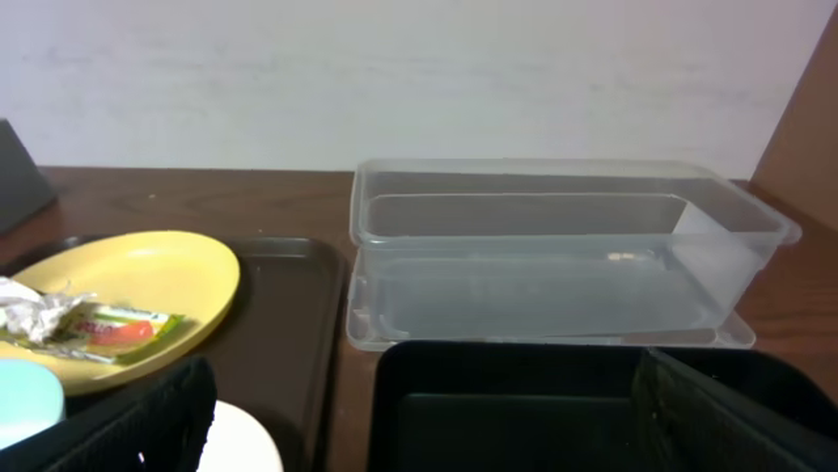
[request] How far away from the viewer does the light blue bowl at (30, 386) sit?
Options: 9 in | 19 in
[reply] 9 in
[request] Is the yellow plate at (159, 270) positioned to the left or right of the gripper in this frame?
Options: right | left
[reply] left
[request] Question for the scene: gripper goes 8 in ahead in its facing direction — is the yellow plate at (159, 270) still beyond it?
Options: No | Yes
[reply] Yes
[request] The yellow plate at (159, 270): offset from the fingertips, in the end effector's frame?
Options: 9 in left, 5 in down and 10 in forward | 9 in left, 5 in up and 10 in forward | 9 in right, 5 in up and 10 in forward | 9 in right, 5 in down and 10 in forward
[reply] 9 in left, 5 in down and 10 in forward
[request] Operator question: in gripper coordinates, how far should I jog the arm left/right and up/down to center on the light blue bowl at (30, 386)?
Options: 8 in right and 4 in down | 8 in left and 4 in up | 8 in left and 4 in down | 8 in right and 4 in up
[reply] 8 in left and 4 in down
